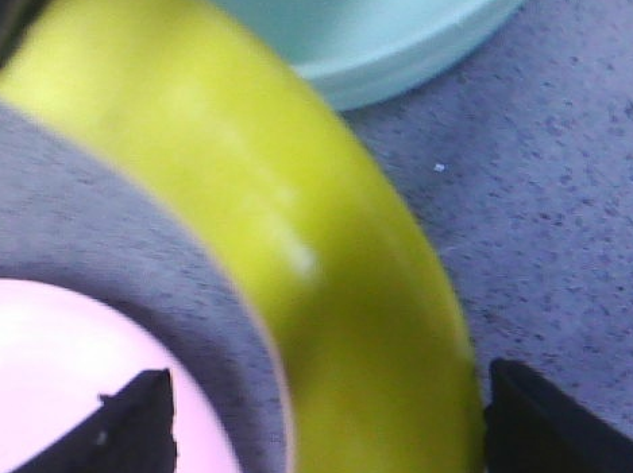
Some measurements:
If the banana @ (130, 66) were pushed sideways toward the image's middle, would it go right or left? right
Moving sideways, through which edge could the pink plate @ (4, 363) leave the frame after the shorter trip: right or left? left
